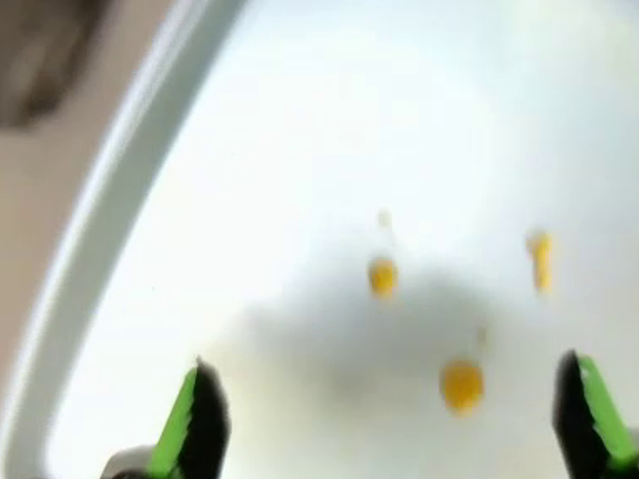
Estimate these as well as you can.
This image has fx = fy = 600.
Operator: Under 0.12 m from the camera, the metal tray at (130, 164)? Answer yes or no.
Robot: no
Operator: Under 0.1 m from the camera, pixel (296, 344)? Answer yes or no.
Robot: no
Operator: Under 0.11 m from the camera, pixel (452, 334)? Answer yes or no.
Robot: no
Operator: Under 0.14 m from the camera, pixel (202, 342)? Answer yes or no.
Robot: no
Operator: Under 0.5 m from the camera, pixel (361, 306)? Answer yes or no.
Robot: yes
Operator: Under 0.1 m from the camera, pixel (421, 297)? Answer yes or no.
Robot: no
